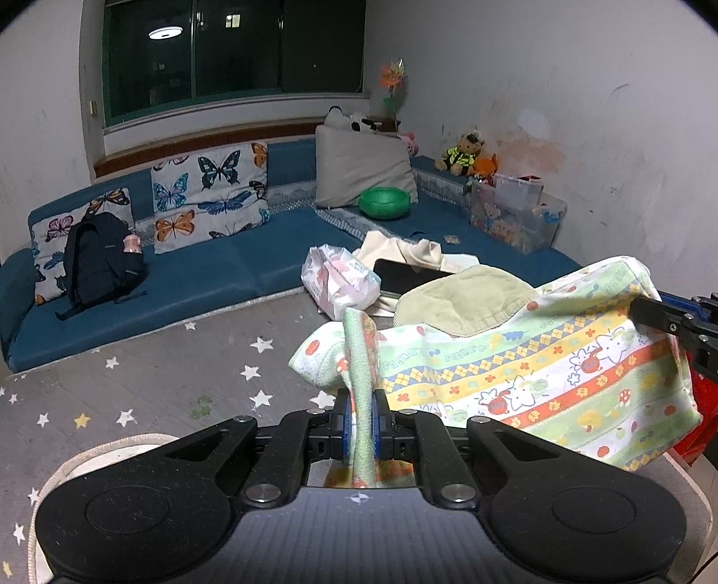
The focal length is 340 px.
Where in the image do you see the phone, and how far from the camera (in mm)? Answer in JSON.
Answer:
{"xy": [405, 276], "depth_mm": 525}

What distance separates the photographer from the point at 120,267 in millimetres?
1010

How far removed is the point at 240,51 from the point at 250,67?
15.6cm

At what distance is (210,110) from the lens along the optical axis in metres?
1.804

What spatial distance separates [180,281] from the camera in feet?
3.819

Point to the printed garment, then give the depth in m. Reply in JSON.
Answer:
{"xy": [530, 373], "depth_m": 0.193}

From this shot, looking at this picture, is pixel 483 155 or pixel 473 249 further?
pixel 483 155

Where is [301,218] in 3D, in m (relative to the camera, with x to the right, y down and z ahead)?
(-0.308, -0.508, 1.665)

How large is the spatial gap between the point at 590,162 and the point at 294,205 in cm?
155.3

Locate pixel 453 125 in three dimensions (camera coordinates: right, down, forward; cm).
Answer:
(57.2, -117.4, 176.1)

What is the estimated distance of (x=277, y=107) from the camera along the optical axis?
203.1 cm

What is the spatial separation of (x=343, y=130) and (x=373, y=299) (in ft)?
5.304

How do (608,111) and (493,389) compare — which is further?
(608,111)

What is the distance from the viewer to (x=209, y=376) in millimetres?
386

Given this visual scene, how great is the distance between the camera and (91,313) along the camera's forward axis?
960 mm

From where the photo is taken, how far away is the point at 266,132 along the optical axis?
1772 millimetres

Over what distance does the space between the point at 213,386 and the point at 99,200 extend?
150.9 centimetres

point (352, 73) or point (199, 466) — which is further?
point (352, 73)

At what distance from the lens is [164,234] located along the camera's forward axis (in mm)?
1368
